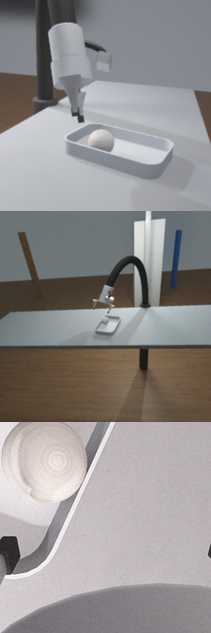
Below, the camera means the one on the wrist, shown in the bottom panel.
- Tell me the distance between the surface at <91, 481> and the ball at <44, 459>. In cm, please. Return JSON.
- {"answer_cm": 8.3}
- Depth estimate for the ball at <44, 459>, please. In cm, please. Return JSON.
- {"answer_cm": 11.9}
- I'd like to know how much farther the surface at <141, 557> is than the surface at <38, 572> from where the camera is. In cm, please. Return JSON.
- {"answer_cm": 5.6}
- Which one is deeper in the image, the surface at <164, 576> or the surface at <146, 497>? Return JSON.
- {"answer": "surface at <164, 576>"}
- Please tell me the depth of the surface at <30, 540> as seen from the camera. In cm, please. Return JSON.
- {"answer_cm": 18.2}
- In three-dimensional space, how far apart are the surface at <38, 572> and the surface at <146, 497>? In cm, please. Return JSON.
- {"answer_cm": 13.3}
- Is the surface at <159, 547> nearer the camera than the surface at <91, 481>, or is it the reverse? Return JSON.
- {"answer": "surface at <91, 481>"}
